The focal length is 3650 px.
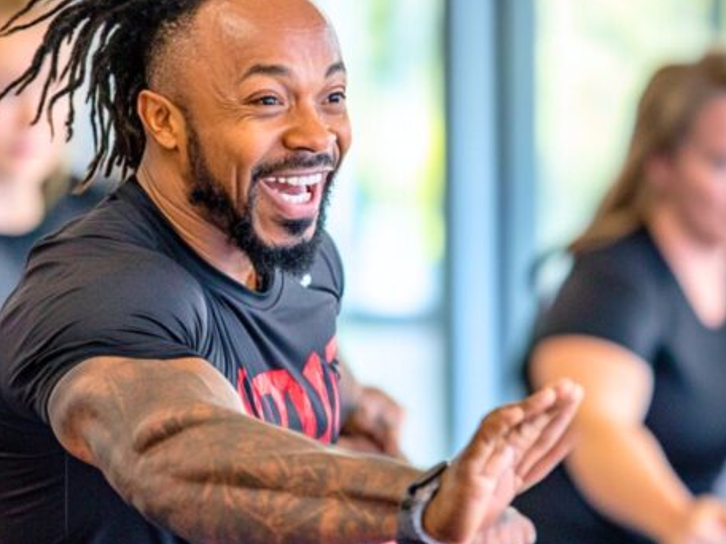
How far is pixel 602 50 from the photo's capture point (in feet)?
27.3

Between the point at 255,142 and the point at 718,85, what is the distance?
2.41 m

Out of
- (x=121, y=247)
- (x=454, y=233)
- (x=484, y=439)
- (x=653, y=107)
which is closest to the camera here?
(x=484, y=439)

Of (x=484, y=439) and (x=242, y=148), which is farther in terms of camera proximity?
(x=242, y=148)

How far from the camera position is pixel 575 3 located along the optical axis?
27.6ft

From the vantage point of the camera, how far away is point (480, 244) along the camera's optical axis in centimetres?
835

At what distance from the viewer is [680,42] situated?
7977 mm

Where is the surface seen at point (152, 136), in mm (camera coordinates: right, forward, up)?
(-207, 3579, 133)

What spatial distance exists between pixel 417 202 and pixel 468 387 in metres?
0.51

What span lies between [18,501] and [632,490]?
1.75 meters

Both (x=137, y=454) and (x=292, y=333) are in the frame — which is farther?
(x=292, y=333)

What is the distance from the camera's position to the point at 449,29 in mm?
8314

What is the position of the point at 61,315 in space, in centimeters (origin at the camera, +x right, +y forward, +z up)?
(-25, 304, -4)

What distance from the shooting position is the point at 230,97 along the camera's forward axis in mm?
3418

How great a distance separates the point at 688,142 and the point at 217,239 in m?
2.25

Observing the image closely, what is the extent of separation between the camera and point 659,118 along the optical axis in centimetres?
576

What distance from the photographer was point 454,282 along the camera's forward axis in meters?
8.31

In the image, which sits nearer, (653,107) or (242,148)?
(242,148)

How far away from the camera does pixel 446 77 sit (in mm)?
8337

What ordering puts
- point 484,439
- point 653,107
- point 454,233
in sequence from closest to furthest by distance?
point 484,439 < point 653,107 < point 454,233

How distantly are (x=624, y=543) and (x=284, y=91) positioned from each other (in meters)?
1.99

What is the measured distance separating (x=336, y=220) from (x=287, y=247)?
16.7 feet

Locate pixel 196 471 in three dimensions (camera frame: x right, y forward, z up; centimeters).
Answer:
(-13, 275, -15)
